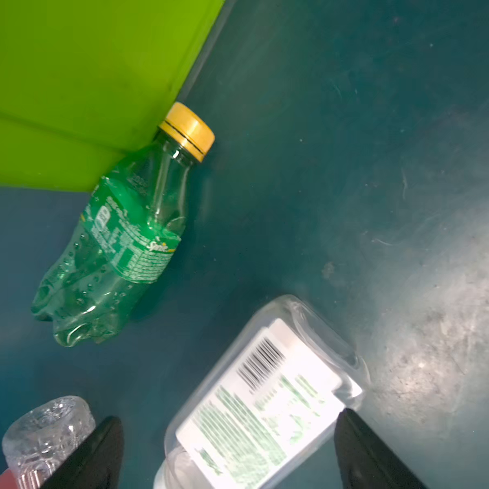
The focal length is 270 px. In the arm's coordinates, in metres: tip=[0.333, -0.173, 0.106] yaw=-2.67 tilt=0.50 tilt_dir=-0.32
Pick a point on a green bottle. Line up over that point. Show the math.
Green bottle: at (116, 255)
Going straight down, the gripper lands at: (256, 357)
Error right in the picture ≈ -0.080 m
Error up in the picture ≈ 0.048 m
Picture right, in the arm's axes = (cos(yaw), sin(yaw)) = (cos(-2.67), sin(-2.67)) = (-0.891, -0.454)
Picture up, in the arm's axes = (-sin(yaw), cos(yaw)) = (0.454, -0.891)
Move = error right × picture right + error up × picture up = -0.080 × (-0.891, -0.454) + 0.048 × (0.454, -0.891) = (0.093, -0.006) m
Target = tip + move = (0.333, -0.173) + (0.093, -0.006) = (0.426, -0.179) m
Length of the move = √(0.093² + (-0.006)²) = 0.093 m
Lined up to begin with (within 0.02 m)? 0.093 ≥ 0.02, so no
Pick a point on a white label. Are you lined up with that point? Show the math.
White label: at (271, 404)
Going straight down, the gripper lands at: (256, 357)
Error right in the picture ≈ 0.009 m
Error up in the picture ≈ -0.022 m
Picture right, in the arm's axes = (cos(yaw), sin(yaw)) = (cos(-2.67), sin(-2.67)) = (-0.891, -0.454)
Picture up, in the arm's axes = (-sin(yaw), cos(yaw)) = (0.454, -0.891)
Move = error right × picture right + error up × picture up = 0.009 × (-0.891, -0.454) + (-0.022) × (0.454, -0.891) = (-0.018, 0.016) m
Target = tip + move = (0.333, -0.173) + (-0.018, 0.016) = (0.315, -0.157) m
Length of the move = √((-0.018)² + 0.016²) = 0.024 m
Lined up (within 0.02 m)? 0.024 ≥ 0.02, so no
